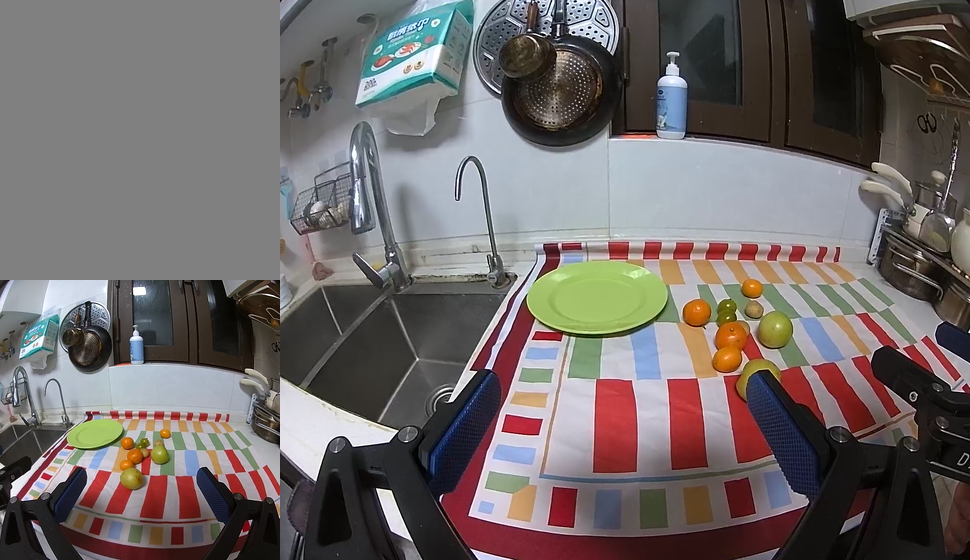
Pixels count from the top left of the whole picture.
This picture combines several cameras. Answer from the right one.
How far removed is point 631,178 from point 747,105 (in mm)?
331

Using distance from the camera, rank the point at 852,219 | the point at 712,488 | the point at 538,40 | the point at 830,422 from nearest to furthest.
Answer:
the point at 712,488 → the point at 830,422 → the point at 538,40 → the point at 852,219

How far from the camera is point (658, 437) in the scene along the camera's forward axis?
0.256 meters

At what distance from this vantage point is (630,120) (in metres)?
0.573

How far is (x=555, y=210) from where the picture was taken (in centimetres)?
59.6

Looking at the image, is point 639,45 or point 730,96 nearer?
point 639,45

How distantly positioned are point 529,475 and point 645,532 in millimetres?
113

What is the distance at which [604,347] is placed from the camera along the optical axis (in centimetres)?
37.6

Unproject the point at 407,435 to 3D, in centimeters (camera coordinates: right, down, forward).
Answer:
(-6.2, 4.4, 5.9)

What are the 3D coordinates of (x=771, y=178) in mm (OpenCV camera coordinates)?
(318, -224, 563)

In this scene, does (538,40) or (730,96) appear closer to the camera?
(538,40)

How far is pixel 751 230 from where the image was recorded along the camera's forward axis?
2.039 ft

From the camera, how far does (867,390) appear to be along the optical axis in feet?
0.892

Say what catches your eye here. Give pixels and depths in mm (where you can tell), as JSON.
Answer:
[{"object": "soap bottle", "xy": [671, 99], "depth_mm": 497}, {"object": "steel sink", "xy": [361, 341]}, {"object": "empty green plate", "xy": [597, 301], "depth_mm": 469}]

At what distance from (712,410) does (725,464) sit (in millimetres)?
69

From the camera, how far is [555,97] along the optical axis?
0.448 m

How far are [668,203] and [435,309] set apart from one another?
1.795 ft

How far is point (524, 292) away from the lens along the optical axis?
494 millimetres
